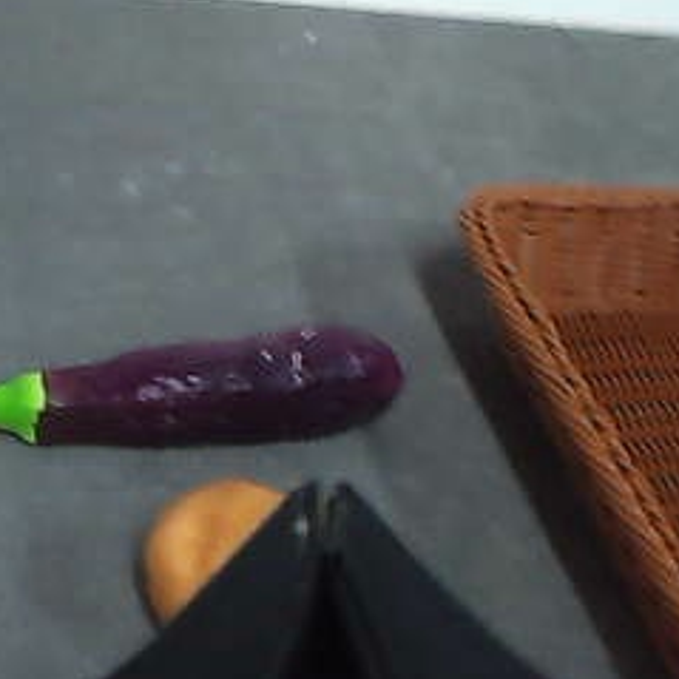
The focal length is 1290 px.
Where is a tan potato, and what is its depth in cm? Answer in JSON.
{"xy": [203, 527], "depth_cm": 40.8}
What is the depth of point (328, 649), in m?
0.113
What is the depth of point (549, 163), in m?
0.758
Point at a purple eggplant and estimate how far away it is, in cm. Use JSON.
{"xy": [316, 379], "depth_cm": 50.4}
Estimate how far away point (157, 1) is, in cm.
81.0
